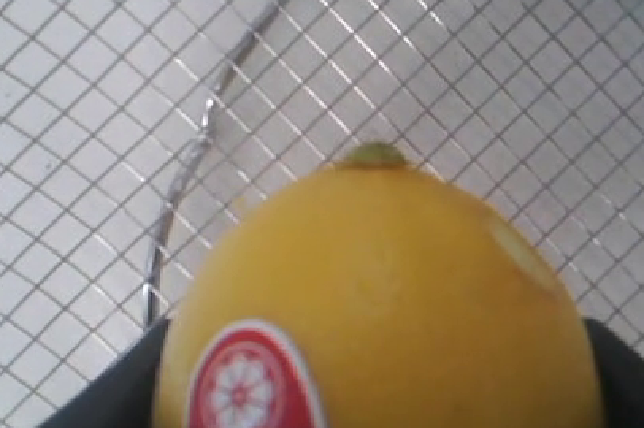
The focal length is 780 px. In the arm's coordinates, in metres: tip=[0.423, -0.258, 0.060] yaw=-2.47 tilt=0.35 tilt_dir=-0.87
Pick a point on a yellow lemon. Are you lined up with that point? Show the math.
Yellow lemon: pixel (387, 362)
Spot straight below the gripper: (379, 374)
Error right in the picture ≈ 0.000 m
Error up in the picture ≈ 0.013 m
Picture right, in the arm's axes = (cos(yaw), sin(yaw)) = (cos(-2.47), sin(-2.47)) = (-0.783, -0.622)
Picture up, in the arm's axes = (-sin(yaw), cos(yaw)) = (0.622, -0.783)
Move = error right · picture right + error up · picture up = 0.000 · (-0.783, -0.622) + 0.013 · (0.622, -0.783) = (0.008, -0.010) m
Target = tip + move = (0.423, -0.258) + (0.008, -0.010) = (0.431, -0.268) m
Length of the move = √(0.008² + (-0.010)²) = 0.013 m
Lined up (within 0.02 m)? 0.013 < 0.02, so yes
